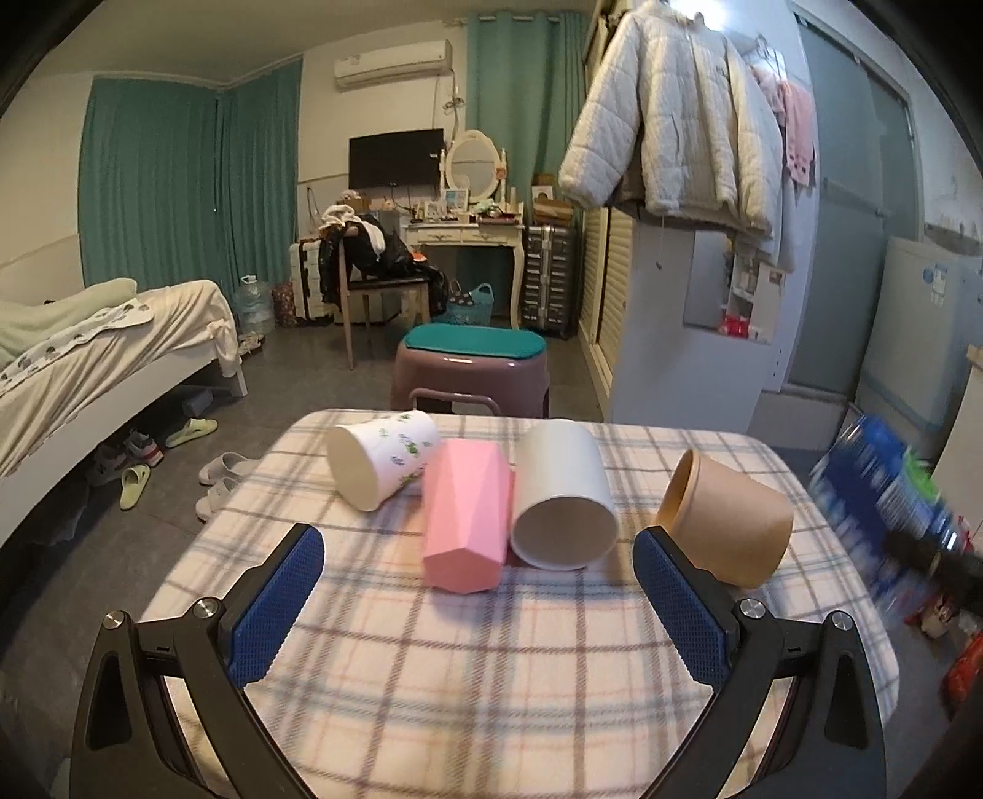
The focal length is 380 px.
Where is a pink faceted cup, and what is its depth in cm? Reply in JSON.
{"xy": [470, 512], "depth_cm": 22.4}
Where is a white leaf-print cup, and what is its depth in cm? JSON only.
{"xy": [379, 458], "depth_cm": 27.0}
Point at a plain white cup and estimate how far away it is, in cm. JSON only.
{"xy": [561, 491], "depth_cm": 21.8}
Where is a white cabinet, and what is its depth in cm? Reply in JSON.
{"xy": [683, 330], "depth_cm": 109.8}
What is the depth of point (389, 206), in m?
2.39
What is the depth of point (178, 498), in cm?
96.2
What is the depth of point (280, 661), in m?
0.17
